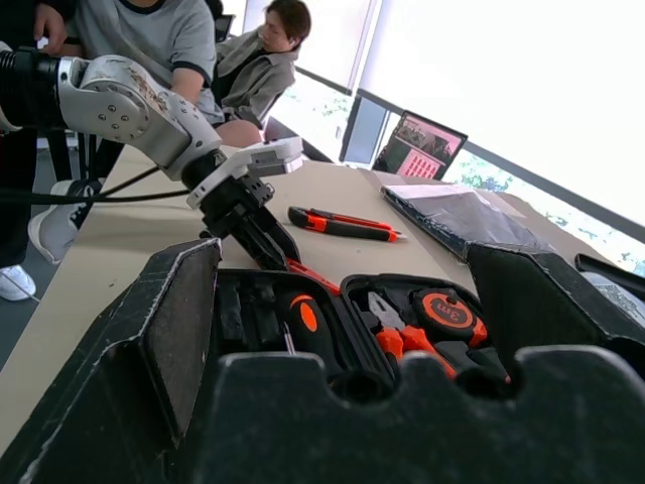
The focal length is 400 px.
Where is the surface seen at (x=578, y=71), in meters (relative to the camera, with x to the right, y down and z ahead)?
(0.561, -0.363, 0.839)

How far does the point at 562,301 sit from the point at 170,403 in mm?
67

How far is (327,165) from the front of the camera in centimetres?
75.7

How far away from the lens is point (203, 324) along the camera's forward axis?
8.6 cm

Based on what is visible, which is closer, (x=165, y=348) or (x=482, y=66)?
(x=165, y=348)

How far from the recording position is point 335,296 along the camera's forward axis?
33.8 cm

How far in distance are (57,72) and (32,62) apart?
0.053 feet

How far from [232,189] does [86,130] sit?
122 millimetres

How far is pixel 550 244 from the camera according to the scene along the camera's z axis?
656 mm

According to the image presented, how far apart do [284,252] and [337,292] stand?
0.068 meters

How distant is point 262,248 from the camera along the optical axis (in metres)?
0.362

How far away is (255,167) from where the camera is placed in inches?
13.37

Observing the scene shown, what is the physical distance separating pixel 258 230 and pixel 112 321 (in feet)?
0.997

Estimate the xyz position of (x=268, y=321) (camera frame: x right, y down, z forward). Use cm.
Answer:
(-3.5, 5.9, 29.6)

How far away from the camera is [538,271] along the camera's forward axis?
0.072 m

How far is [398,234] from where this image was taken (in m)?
0.532

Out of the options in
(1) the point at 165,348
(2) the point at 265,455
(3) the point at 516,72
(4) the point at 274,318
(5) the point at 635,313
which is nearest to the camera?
(2) the point at 265,455

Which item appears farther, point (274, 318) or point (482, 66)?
point (482, 66)

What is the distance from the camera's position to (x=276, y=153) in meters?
0.335

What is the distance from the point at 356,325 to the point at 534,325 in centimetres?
23.3

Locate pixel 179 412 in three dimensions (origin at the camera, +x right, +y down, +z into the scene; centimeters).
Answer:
(-2.3, 3.0, 6.8)

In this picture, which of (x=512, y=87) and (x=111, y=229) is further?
(x=512, y=87)

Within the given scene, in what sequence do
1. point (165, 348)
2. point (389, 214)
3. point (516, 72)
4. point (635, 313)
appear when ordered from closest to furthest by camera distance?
point (165, 348) → point (635, 313) → point (389, 214) → point (516, 72)
